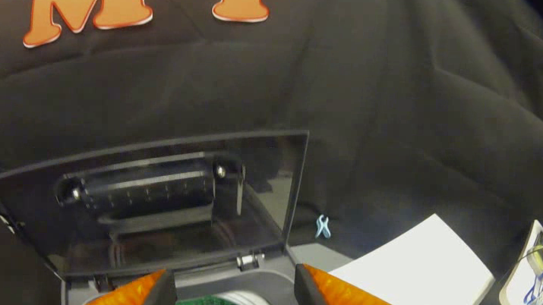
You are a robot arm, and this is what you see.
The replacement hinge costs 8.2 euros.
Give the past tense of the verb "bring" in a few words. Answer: Brought
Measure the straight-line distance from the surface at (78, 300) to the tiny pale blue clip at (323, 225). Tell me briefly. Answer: Looks like 45.5 inches.
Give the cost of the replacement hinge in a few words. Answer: 8.2 euros
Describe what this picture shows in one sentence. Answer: Orange-tipped gripper fingers reach towards a grey machine with its dark see-through lid open and something green inside, in front of a black cloth with orange letters.
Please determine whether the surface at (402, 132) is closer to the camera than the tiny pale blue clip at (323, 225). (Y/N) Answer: Y.
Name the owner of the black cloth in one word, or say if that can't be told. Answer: Unknown
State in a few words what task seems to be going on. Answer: Possibly loading or unloading the machine
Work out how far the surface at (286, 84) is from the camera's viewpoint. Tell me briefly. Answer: Maybe 30.8 inches.
